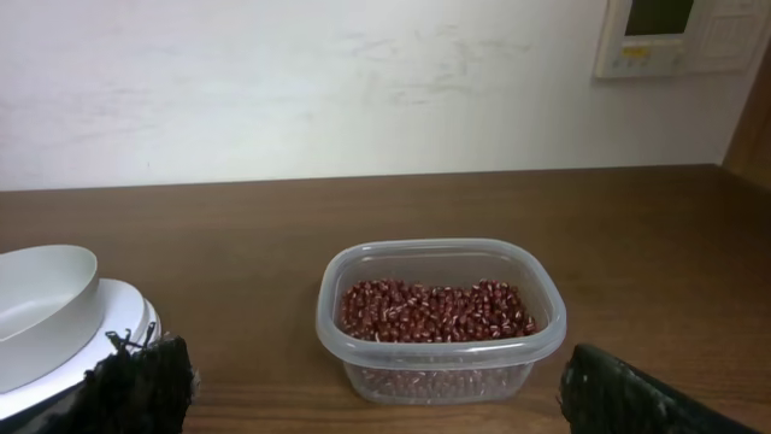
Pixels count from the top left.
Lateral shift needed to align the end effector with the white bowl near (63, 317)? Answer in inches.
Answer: 8.1 left
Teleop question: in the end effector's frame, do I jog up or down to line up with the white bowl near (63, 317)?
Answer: down
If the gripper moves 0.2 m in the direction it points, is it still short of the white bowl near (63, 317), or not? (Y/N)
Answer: N
